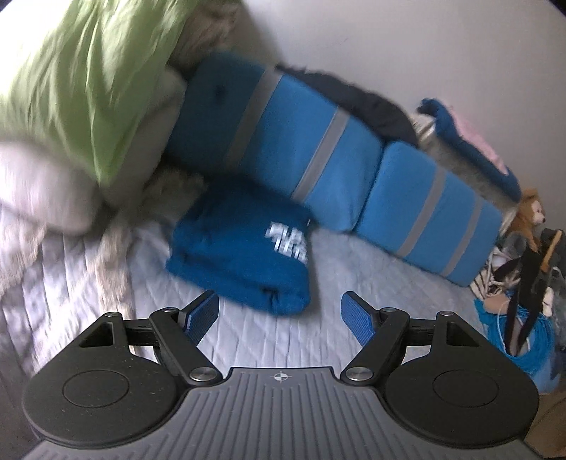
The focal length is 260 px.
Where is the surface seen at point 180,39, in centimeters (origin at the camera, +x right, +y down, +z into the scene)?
(-22.2, -43.1, 42.0)

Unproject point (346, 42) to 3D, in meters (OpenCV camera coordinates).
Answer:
(0.235, -0.696, 0.729)

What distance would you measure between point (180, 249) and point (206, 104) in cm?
36.2

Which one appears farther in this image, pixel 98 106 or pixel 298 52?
pixel 298 52

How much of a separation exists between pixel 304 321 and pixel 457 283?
27.94 inches

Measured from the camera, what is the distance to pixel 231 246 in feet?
1.31

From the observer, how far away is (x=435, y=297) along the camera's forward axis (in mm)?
683

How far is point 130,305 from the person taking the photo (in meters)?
0.31

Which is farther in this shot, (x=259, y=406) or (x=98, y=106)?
(x=98, y=106)

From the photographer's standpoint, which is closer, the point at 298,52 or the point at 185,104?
the point at 185,104

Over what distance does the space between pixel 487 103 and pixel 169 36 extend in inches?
46.62

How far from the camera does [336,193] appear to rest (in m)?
0.66

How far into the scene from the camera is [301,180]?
641 millimetres

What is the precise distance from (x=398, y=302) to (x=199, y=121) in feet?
2.15

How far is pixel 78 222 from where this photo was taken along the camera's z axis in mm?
314

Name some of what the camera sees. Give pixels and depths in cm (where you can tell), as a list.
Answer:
- green blanket (81,71)
- dark garment (357,103): 61.9 cm
- folded blue shirt (241,258): 38.5 cm
- grey quilted bed (248,336): 37.1 cm

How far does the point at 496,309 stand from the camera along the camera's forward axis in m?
0.68

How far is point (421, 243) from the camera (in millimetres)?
730
